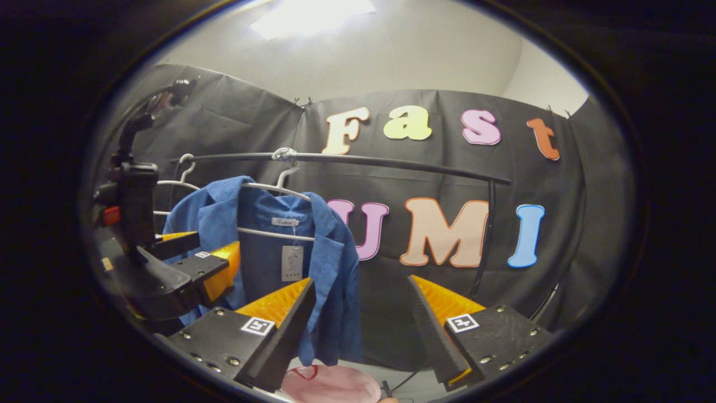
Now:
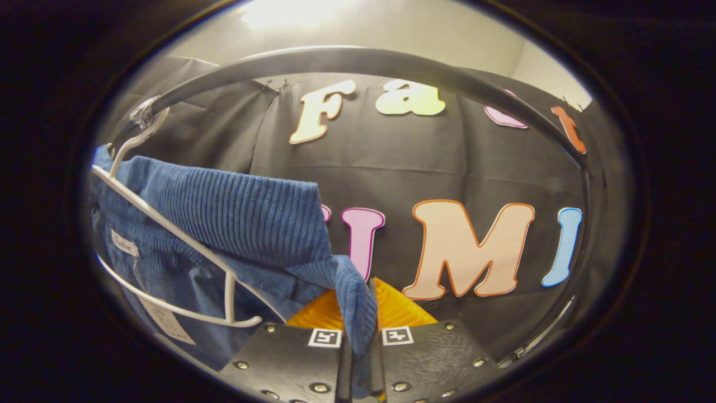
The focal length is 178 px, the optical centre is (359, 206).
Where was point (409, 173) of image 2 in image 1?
[404, 181]
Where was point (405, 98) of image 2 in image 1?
[404, 125]
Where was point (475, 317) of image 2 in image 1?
[453, 282]
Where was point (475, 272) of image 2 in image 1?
[448, 247]
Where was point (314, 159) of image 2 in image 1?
[341, 170]
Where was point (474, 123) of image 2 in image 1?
[452, 143]
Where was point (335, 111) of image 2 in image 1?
[355, 134]
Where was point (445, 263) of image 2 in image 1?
[426, 238]
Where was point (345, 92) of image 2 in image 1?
[361, 118]
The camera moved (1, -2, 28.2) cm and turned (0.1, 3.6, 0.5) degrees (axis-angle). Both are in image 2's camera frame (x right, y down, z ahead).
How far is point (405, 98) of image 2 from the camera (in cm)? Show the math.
In image 1: (404, 125)
Lens distortion: too large to triangulate
Depth by eye ≈ 51.3 cm
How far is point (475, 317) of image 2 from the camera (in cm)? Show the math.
In image 1: (453, 282)
Lens distortion: too large to triangulate
Depth by eye ≈ 34.0 cm
